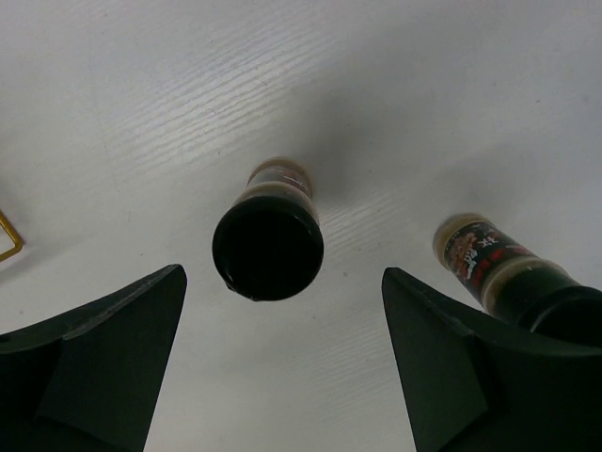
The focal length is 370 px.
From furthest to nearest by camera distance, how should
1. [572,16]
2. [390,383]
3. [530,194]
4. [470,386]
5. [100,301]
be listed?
[390,383]
[530,194]
[572,16]
[100,301]
[470,386]

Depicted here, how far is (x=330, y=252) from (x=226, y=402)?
0.489 ft

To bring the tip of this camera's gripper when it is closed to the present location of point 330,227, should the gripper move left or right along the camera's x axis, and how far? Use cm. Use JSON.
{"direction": "right", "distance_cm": 2.7}

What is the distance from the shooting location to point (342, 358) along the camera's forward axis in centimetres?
27.2

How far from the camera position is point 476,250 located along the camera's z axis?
7.73 inches

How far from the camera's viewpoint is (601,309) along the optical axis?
0.140 meters

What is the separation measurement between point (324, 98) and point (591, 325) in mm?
166

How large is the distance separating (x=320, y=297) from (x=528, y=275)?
13.1cm

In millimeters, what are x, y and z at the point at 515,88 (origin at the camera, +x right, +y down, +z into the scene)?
(126, -83, 209)

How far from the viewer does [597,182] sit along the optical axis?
0.228 m

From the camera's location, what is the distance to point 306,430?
0.296m

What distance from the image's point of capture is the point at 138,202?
23.2 centimetres

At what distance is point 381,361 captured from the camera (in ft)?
0.896

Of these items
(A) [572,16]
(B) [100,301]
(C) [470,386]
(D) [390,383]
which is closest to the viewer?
(C) [470,386]

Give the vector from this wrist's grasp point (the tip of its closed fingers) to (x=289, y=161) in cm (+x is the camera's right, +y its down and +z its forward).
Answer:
(0.1, -5.9, 7.2)

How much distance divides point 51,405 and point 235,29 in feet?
0.634

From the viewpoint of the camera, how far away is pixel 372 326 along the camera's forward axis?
26.3 cm

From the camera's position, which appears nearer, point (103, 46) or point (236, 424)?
point (103, 46)

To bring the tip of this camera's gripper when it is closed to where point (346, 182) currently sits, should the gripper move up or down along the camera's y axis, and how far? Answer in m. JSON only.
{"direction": "up", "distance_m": 0.048}

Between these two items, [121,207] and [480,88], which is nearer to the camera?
[480,88]

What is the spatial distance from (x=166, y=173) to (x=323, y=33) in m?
0.122

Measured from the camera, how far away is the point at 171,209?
9.18 inches

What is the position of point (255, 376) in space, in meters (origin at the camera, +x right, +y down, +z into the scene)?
(-0.032, 0.109, 0.277)

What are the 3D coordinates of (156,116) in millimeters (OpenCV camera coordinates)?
(-82, -68, 214)

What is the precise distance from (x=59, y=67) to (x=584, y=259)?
1.144 ft

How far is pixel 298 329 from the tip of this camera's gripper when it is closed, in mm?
125

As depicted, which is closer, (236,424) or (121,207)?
(121,207)
